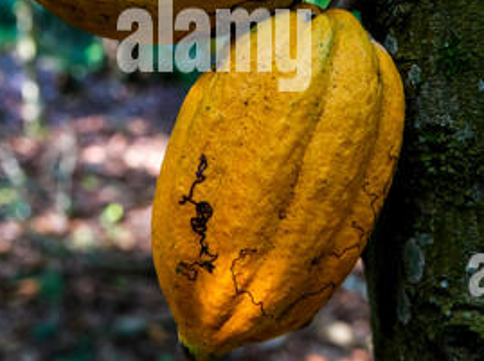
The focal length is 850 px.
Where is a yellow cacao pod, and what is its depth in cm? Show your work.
Position in the image: (276, 189)
Endpoints: (186, 347), (362, 27)
Apparent span = √((362 - 186)² + (347 - 27)²) = 365 px
True span ≈ 17.0 cm
Distance = focal length · true span / apparent span = 850 · 17.0 / 365 = 39.6 cm
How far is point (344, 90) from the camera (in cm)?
39.7
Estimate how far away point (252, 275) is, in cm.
39.5
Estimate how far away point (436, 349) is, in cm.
41.9
